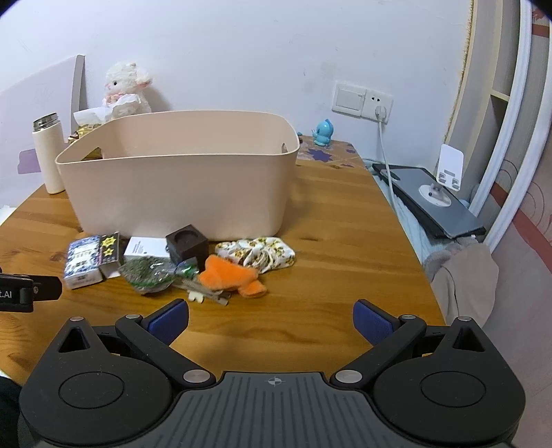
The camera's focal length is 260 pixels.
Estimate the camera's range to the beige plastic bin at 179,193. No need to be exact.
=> 242mm
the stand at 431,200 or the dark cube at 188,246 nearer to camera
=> the dark cube
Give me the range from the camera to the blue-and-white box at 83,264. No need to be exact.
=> 219mm
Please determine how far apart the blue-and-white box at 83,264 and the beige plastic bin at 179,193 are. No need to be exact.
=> 135mm
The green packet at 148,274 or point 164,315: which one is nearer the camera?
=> point 164,315
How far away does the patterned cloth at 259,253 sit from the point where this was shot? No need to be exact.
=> 268mm
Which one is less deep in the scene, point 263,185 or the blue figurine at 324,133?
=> point 263,185
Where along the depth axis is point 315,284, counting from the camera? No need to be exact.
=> 269mm
